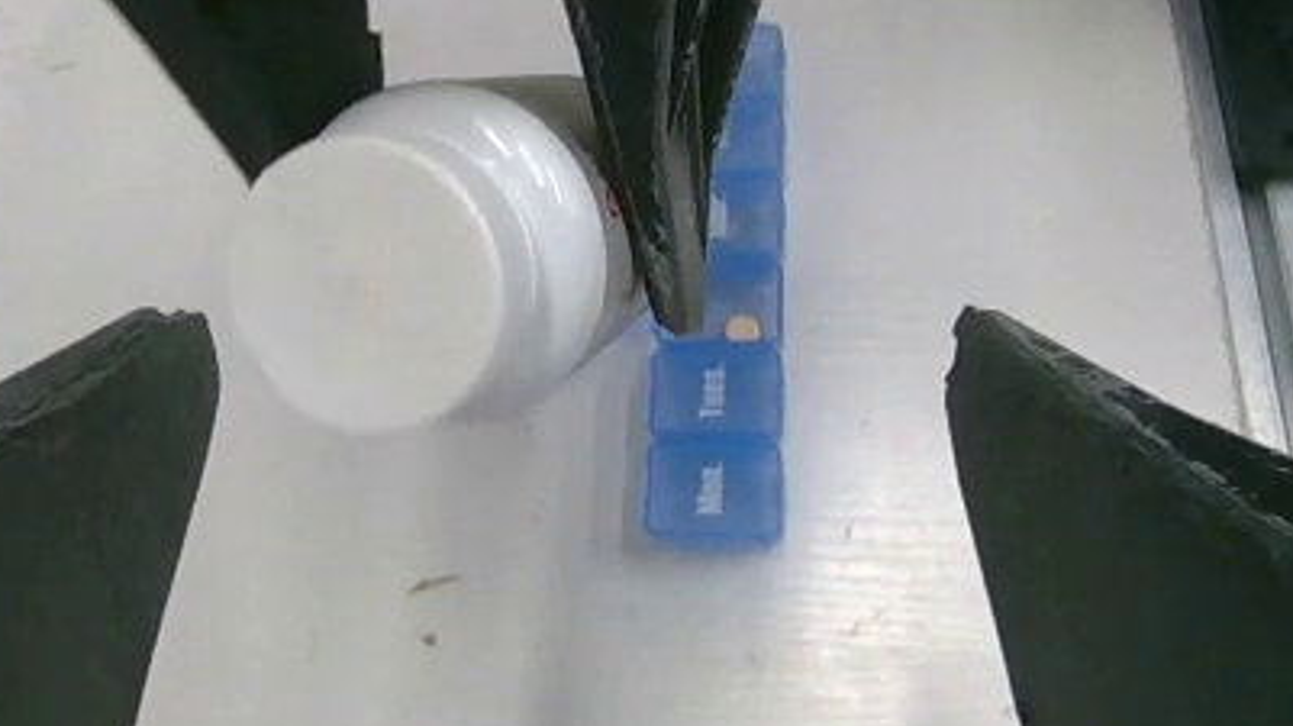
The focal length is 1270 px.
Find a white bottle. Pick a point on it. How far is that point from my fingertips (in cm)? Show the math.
Where the fingertips would meet: at (573, 343), depth: about 14.9 cm
White bottle: at (430, 266), depth: about 15.7 cm
Forward = object depth - fingertip depth = 15.7 - 14.9 = 0.8 cm
Right of the fingertips: about -1.8 cm
Down from the fingertips: about -0.9 cm
Straight-line distance = sqrt(forward^2 + right^2 + down^2) = sqrt(0.8^2 + (-1.8)^2 + (-0.9)^2) = 2.2 cm
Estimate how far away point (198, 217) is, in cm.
45.7
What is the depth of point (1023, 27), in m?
0.426
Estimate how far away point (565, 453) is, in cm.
38.9
